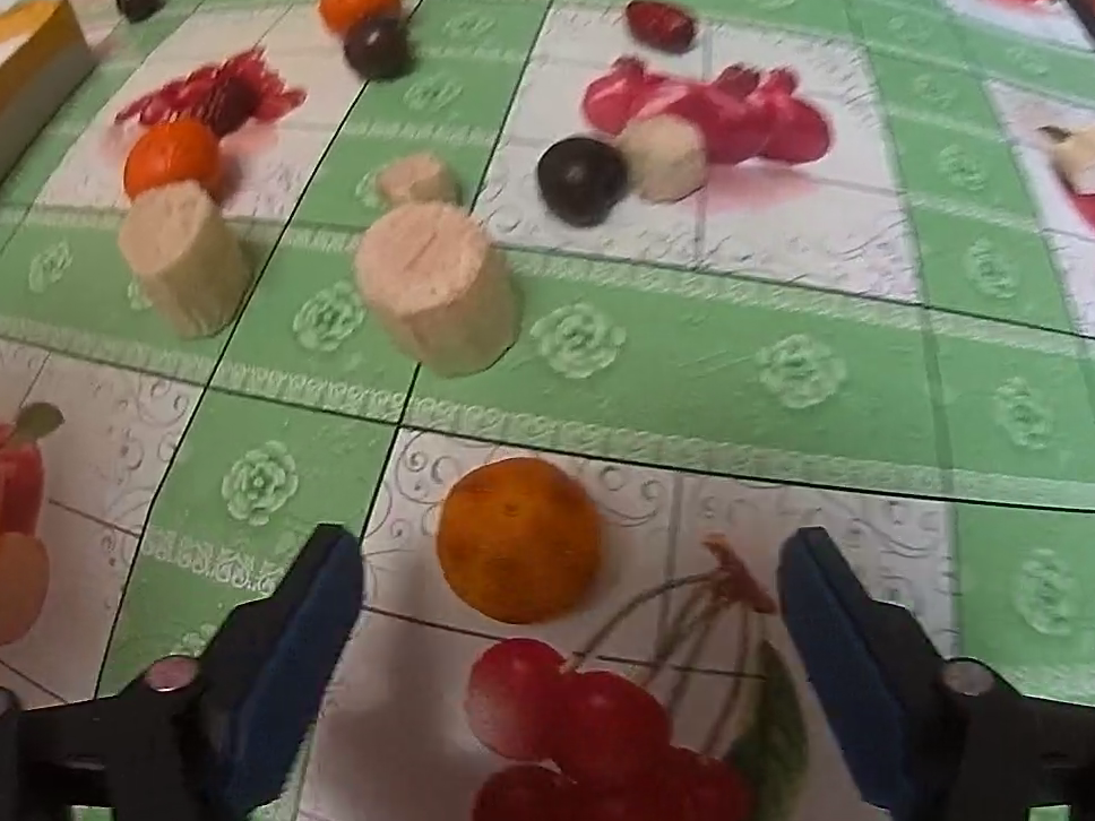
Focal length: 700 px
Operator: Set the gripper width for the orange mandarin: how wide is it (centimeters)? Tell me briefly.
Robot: About 3.2 cm.
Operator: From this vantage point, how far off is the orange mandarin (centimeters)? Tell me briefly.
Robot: Close to 12.1 cm.
